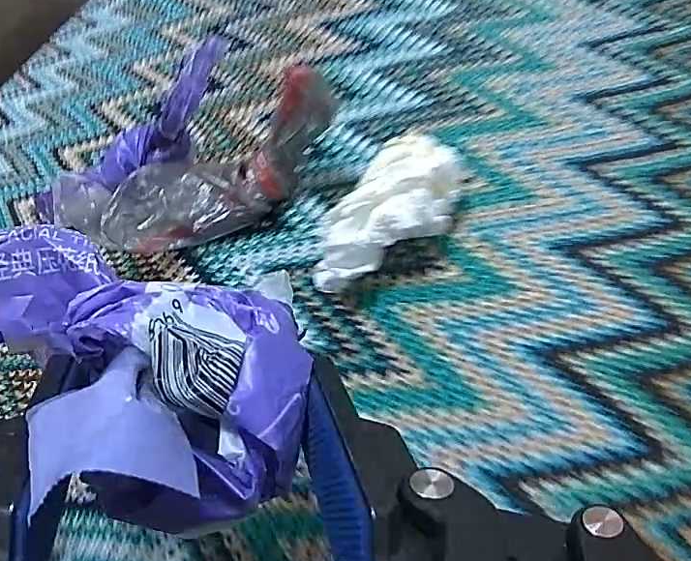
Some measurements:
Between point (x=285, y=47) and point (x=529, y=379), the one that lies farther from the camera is point (x=285, y=47).
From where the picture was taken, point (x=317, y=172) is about 260 millimetres away.
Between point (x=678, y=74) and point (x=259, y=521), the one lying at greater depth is point (x=678, y=74).
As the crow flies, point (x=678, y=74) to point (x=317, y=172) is 184 millimetres.
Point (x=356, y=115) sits 277 millimetres from the camera.
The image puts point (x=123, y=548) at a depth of 170 millimetres.
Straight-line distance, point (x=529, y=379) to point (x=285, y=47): 242 millimetres.
